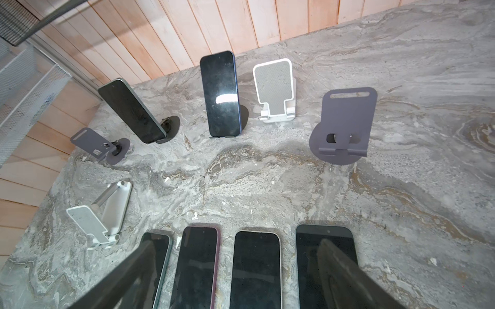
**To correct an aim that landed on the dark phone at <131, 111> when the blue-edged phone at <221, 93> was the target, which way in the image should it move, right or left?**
right

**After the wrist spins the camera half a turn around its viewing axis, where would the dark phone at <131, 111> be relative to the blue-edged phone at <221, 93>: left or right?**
right

